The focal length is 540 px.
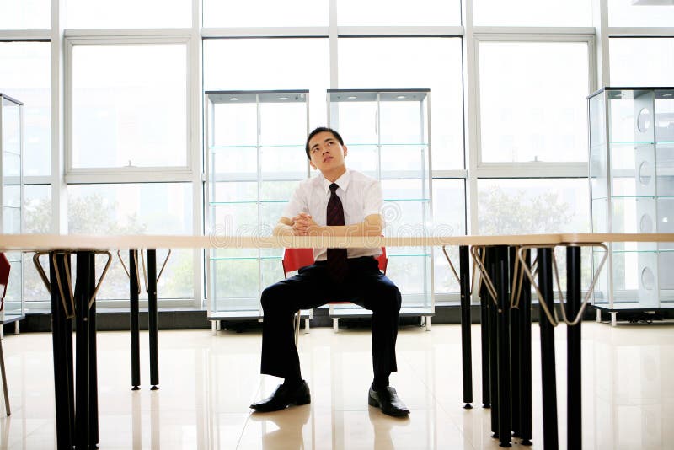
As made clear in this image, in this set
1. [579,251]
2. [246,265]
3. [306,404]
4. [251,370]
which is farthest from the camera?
[246,265]

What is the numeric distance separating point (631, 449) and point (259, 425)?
4.62ft

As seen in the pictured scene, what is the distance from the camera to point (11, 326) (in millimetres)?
4789

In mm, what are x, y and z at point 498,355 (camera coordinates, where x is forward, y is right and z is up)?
(2033, 611, -493)

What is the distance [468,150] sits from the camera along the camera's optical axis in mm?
5328

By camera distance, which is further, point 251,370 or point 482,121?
point 482,121

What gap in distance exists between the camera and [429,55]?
17.9 feet

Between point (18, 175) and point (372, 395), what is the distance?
400 centimetres

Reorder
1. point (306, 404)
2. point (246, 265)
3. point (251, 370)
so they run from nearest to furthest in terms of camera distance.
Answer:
point (306, 404), point (251, 370), point (246, 265)

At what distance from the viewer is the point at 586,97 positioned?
201 inches

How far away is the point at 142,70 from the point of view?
17.5 feet

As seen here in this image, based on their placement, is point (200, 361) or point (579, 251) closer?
point (579, 251)

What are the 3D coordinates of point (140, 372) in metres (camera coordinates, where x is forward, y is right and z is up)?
(3.10, -1.14, -0.85)

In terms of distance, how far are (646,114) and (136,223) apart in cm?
495

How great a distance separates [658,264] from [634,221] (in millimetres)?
433

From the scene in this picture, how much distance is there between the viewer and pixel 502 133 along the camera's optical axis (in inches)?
213

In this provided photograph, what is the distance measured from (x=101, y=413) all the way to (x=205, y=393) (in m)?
0.51

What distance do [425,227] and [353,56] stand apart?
6.50ft

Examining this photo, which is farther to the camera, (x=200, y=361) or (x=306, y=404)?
(x=200, y=361)

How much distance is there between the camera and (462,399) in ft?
8.25

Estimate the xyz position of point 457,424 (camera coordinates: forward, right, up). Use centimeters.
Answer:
(221, 49, -82)

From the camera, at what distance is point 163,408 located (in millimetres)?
2510

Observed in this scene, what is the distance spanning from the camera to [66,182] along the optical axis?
5.18m
